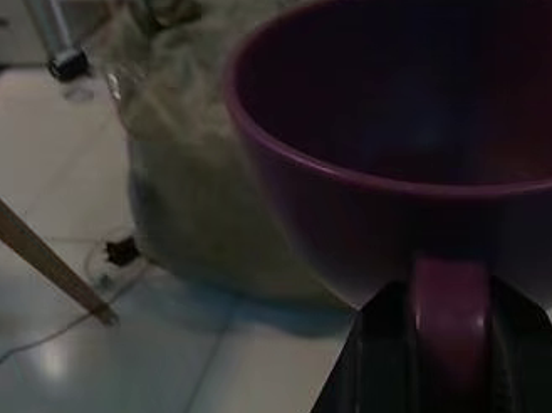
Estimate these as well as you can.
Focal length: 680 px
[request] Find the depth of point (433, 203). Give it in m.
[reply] 0.095 m
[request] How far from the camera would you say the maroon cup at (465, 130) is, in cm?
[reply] 17.7 cm
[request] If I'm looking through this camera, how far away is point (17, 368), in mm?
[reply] 1116 mm
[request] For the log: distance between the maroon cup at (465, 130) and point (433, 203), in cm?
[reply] 9.0 cm
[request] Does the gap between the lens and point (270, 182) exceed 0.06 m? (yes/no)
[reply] yes
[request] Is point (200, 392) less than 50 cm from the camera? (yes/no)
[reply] no
